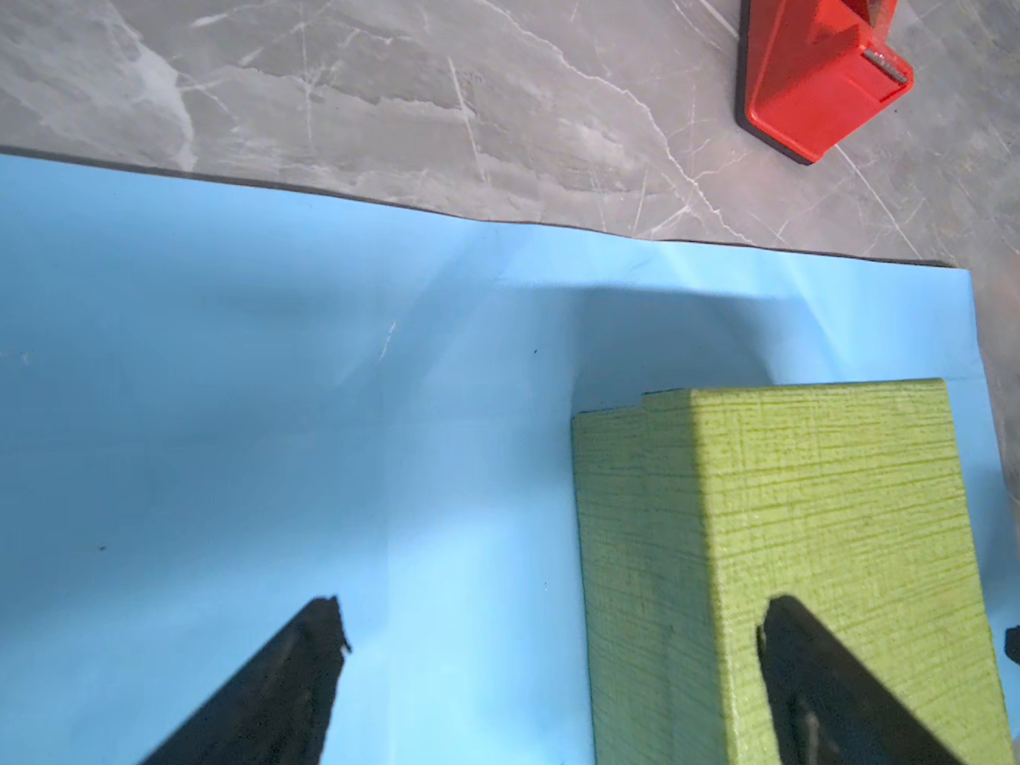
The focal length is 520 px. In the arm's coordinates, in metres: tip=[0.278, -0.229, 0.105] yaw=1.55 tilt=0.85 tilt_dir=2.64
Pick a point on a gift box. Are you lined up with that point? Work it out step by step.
Gift box: at (769, 505)
Spot straight below the gripper: (426, 563)
Error right in the picture ≈ 0.079 m
Error up in the picture ≈ 0.018 m
Picture right, in the arm's axes = (cos(yaw), sin(yaw)) = (cos(1.55), sin(1.55)) = (0.021, 1.000)
Picture up, in the arm's axes = (-sin(yaw), cos(yaw)) = (-1.000, 0.021)
Move = error right * picture right + error up * picture up = 0.079 * (0.021, 1.000) + 0.018 * (-1.000, 0.021) = (-0.016, 0.079) m
Target = tip + move = (0.278, -0.229) + (-0.016, 0.079) = (0.262, -0.150) m
Length of the move = sqrt((-0.016)^2 + 0.079^2) = 0.081 m
Lined up (within 0.02 m)? 0.081 >= 0.02, so no
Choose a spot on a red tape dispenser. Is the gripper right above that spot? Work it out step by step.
Red tape dispenser: at (817, 25)
Spot straight below the gripper: (426, 563)
Error right in the picture ≈ 0.166 m
Error up in the picture ≈ 0.230 m
Picture right, in the arm's axes = (cos(yaw), sin(yaw)) = (cos(1.55), sin(1.55)) = (0.021, 1.000)
Picture up, in the arm's axes = (-sin(yaw), cos(yaw)) = (-1.000, 0.021)
Move = error right * picture right + error up * picture up = 0.166 * (0.021, 1.000) + 0.230 * (-1.000, 0.021) = (-0.227, 0.171) m
Target = tip + move = (0.278, -0.229) + (-0.227, 0.171) = (0.051, -0.058) m
Length of the move = sqrt((-0.227)^2 + 0.171^2) = 0.284 m
Lined up (within 0.02 m)? 0.284 >= 0.02, so no
